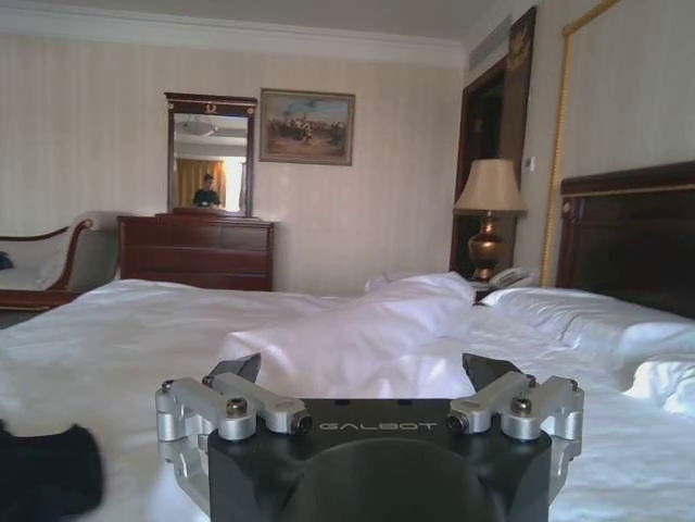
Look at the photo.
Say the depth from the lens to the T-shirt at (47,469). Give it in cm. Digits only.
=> 49.5
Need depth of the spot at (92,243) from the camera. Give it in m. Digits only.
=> 3.075
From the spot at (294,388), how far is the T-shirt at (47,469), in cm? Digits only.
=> 33.4
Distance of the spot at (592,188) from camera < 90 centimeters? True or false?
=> false
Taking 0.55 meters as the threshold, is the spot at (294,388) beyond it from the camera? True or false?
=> false
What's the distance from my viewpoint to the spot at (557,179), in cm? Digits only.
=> 225.4
